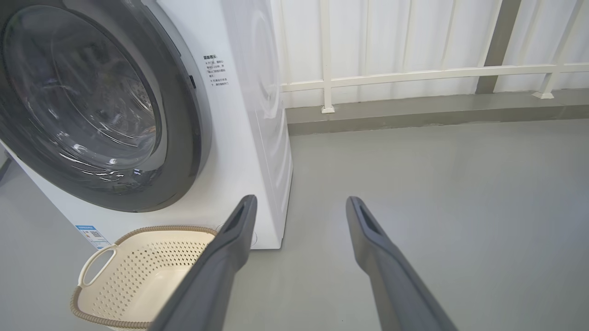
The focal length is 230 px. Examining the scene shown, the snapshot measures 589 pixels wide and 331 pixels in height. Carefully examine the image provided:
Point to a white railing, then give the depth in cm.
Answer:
[414,74], 109.6 cm

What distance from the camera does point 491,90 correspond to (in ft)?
3.96

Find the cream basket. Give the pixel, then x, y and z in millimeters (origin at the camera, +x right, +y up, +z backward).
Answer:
(92, 294), at (-428, -277, -458)

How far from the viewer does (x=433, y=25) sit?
3.349ft

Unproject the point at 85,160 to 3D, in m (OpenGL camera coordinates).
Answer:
(-0.446, 0.009, -0.469)

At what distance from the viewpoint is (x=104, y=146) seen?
19.48 inches

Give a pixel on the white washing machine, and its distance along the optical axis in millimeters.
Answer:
[244,138], 418 millimeters

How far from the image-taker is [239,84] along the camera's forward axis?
0.37 metres

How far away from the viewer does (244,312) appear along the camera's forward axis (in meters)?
0.49

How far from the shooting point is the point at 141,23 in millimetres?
288

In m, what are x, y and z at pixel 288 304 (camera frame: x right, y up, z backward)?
(-0.011, -0.307, -0.489)

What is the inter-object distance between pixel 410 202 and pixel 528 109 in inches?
34.68

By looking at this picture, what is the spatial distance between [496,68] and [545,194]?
2.437 feet

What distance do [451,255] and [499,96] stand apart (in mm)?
1118

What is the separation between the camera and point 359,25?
104.6 centimetres

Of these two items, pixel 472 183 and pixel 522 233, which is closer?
pixel 522 233

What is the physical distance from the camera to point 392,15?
39.85 inches

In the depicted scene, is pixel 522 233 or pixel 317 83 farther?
pixel 317 83

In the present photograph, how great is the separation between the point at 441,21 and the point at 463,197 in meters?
0.84

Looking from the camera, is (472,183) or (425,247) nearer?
(425,247)
